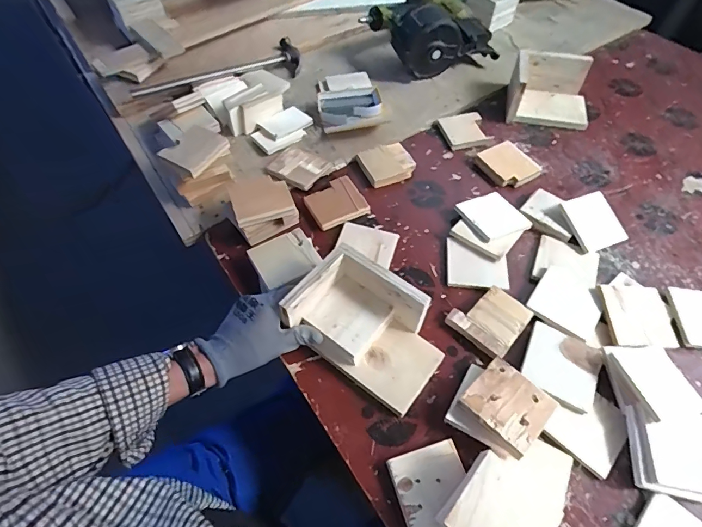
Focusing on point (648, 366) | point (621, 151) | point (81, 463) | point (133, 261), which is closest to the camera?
point (81, 463)

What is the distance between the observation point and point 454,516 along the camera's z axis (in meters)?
0.420

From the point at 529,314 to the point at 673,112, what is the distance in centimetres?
62.5

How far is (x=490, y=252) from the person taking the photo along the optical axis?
65.5cm

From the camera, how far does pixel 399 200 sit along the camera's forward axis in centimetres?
73.7

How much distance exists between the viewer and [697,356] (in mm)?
580

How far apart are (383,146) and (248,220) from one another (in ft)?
1.007

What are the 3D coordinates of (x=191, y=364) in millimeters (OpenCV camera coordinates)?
(-183, 116, 483)

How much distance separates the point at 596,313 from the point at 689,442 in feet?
0.590

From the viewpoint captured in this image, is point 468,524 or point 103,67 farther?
point 103,67

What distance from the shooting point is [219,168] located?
0.701m

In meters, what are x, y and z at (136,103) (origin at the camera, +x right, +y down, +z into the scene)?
(-0.409, -0.306, 0.805)

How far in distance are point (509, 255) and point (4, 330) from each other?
126.2 cm

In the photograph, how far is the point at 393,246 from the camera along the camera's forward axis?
675mm

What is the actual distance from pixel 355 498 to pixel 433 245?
1.481 ft

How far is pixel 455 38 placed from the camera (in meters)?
0.858

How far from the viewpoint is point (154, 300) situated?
48.22 inches

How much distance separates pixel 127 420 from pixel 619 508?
548 mm

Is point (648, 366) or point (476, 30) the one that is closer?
point (648, 366)

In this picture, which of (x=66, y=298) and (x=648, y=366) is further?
(x=66, y=298)

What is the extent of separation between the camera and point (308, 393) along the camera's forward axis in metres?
0.545

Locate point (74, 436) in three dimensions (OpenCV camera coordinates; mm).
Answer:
(-256, 161, 390)

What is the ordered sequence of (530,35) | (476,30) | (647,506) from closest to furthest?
(647,506), (476,30), (530,35)
